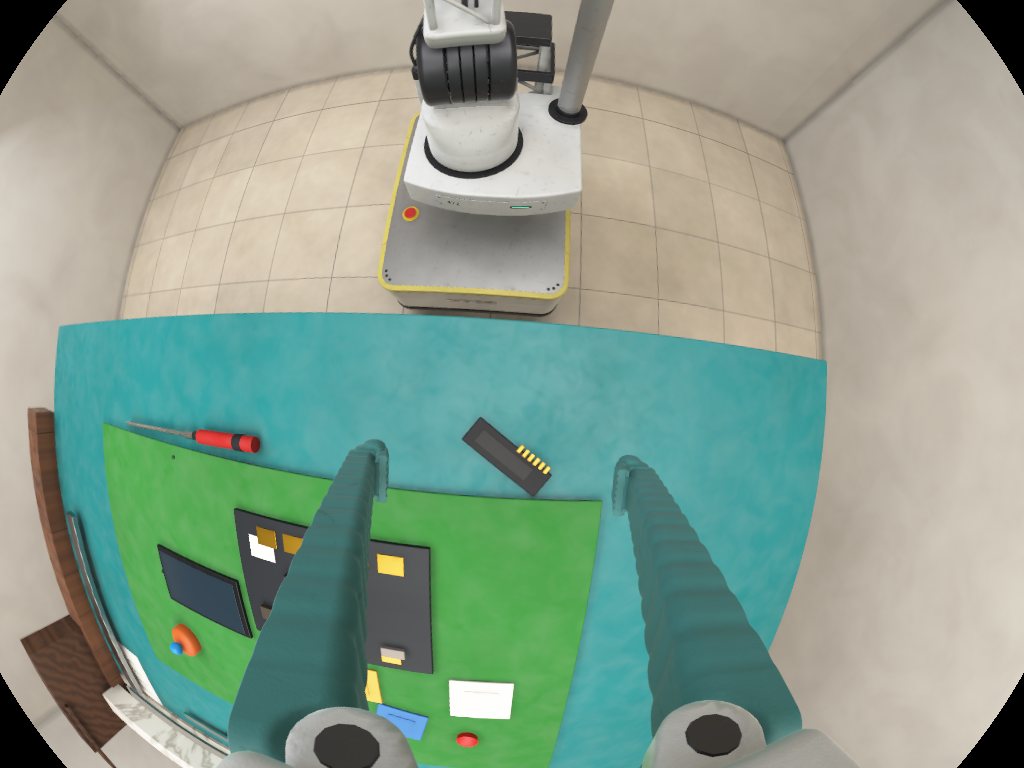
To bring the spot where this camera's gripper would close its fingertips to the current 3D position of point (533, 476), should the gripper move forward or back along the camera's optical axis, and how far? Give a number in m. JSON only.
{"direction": "forward", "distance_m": 0.113}

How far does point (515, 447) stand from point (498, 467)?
31 mm

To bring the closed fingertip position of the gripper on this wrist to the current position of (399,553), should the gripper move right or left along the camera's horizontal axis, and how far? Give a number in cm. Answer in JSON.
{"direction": "left", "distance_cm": 12.8}

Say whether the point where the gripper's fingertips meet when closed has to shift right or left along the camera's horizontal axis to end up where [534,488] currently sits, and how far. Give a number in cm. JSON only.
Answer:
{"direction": "right", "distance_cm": 3.5}

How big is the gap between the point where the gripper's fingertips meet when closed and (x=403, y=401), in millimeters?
174

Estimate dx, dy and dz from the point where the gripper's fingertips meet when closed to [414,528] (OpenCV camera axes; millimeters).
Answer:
(-109, 96, 101)

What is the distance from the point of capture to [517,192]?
61.6cm

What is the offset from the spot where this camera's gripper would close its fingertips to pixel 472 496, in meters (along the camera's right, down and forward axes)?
(-0.037, 0.053, 0.106)

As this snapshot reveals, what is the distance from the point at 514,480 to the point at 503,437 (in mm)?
53

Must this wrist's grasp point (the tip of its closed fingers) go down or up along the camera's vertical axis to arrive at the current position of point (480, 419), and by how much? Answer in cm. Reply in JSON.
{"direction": "up", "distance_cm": 3.8}

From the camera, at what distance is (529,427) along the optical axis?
410 millimetres

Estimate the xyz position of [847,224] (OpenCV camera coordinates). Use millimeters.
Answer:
(1525, -725, 973)

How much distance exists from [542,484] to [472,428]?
0.106 meters

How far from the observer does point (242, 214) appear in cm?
113.0

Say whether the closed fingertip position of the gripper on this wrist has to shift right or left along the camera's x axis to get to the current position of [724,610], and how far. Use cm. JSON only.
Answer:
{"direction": "right", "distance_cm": 6.5}

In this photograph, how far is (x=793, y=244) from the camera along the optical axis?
1238mm

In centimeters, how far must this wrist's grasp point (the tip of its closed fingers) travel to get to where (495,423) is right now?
12.1

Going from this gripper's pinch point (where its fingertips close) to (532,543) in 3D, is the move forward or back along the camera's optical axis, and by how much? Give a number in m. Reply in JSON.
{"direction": "forward", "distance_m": 0.106}

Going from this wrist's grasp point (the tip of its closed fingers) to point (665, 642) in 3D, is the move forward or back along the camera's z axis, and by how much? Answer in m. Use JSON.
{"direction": "back", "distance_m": 0.222}

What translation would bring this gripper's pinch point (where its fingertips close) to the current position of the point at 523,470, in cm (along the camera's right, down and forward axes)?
(2.2, 2.2, 11.1)
